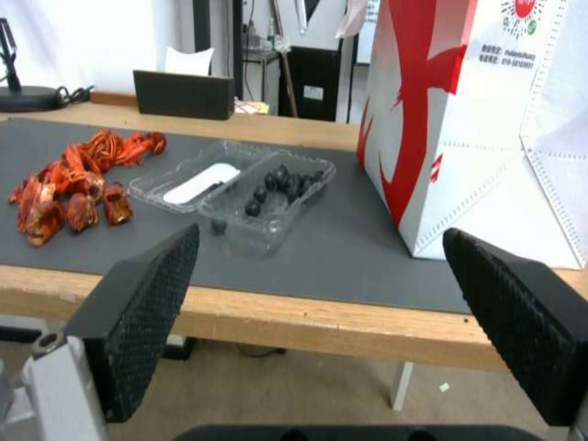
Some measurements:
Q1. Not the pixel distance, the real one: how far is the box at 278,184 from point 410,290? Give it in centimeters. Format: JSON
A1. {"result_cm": 22.4}

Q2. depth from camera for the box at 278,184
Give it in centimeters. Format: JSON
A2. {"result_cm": 43.7}

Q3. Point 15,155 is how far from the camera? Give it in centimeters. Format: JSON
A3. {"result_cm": 45.9}

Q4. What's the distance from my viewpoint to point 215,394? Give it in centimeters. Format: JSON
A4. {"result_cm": 102.5}

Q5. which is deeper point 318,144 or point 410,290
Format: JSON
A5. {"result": "point 318,144"}

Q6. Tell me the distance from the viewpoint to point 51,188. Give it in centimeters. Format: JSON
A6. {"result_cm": 34.1}

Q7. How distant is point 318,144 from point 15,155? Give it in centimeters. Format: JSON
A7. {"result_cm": 53.3}

